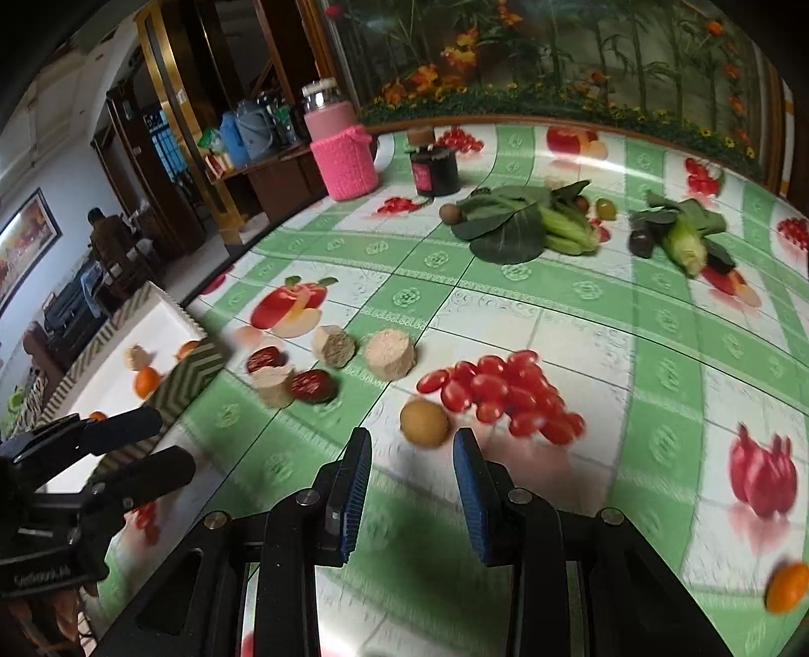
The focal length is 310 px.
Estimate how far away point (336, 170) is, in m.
0.37
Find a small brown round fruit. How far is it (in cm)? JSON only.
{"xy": [422, 420], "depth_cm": 14.4}
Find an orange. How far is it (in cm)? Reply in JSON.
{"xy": [147, 379], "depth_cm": 20.7}
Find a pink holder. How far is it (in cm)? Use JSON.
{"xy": [344, 158], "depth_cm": 35.3}
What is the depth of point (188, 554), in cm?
4.9
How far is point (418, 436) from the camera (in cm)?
14.5
